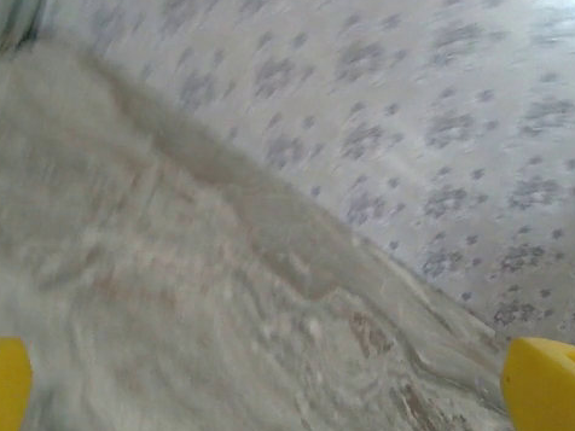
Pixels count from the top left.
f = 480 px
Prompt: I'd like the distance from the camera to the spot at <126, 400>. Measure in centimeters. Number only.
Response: 29.3

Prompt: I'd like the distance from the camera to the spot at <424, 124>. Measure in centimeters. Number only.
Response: 48.6

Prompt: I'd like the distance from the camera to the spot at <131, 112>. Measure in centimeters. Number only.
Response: 46.9

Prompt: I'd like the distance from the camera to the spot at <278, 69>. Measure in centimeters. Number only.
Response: 47.7

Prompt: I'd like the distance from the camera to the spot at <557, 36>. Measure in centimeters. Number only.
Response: 41.8

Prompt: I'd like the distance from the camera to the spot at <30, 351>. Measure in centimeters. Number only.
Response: 27.5

